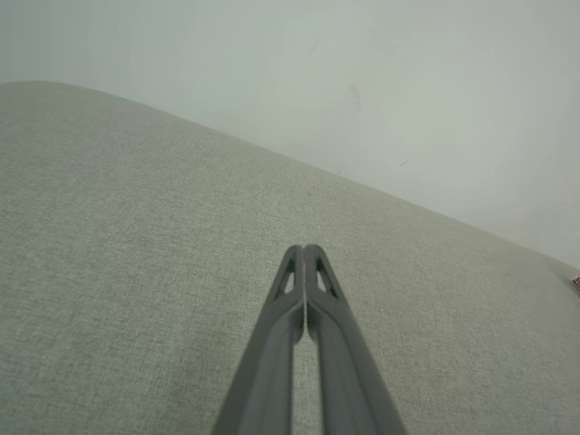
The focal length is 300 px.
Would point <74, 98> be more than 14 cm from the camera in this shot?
Yes
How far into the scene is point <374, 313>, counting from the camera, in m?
~0.216 m
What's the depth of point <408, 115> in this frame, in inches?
~22.8 in
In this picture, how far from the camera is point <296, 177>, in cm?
~35.8 cm
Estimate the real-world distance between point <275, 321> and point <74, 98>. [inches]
~15.4 in
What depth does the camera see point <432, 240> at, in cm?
~35.0 cm
